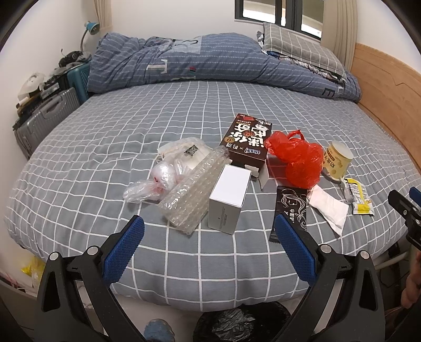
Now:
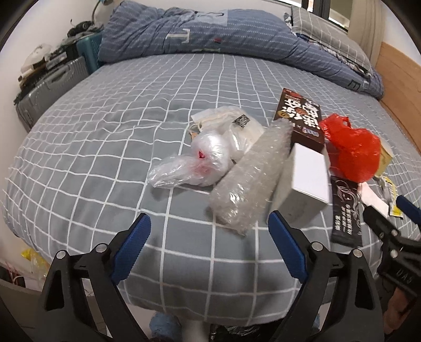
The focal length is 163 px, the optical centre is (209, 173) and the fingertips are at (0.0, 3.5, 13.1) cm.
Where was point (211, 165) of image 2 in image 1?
[162, 186]
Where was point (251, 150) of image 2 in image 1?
[190, 173]
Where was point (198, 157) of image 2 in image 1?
[155, 181]
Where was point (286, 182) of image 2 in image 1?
[210, 194]
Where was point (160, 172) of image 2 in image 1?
[130, 192]
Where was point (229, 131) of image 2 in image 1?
[175, 161]
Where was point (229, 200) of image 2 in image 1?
[167, 208]
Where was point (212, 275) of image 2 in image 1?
[167, 263]
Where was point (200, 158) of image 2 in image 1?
[155, 182]
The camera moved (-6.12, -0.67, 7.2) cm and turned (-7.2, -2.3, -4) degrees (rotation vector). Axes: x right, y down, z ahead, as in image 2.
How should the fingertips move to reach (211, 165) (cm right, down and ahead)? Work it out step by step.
Same point in image 1: (162, 186)
Lens distortion: small
Without the rotation = (162, 186) rotated by (7.2, 2.3, 4) degrees = (169, 162)
Parallax in x = 169 − 211 = -42 px
Pixels from centre = 169 − 209 = -40 px
Depth = (focal length × move right − pixels from centre × move ahead) / parallax = (163 × (-6.12) − (-40) × 7.2) / (-42) = (-997.56 − (-288)) / (-42) = -709.56 / (-42) = 16.9 cm
Right of the camera = (x − centre x) × depth / focal length = (211 − 209) × 16.9 / 163 = 0.2 cm
Down from the camera = (y − centre y) × depth / focal length = (165 − 173) × 16.9 / 163 = -0.8 cm
From the fingertips = (right, down, depth) − fingertips = (0.2, -0.8, 16.9) − (0.0, 3.5, 13.1) = (0.2, -4.3, 3.8) cm
Between the fingers? no
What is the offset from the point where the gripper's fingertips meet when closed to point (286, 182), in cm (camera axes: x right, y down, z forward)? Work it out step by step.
Same point in image 1: (210, 194)
Lens distortion: too large to triangulate
Estimated depth ≈ 14.2 cm
Right of the camera ≈ 7.4 cm
Down from the camera ≈ 0.9 cm
From the fingertips = (right, down, depth) − fingertips = (7.4, 0.9, 14.2) − (0.0, 3.5, 13.1) = (7.4, -2.6, 1.1) cm
Between the fingers? no
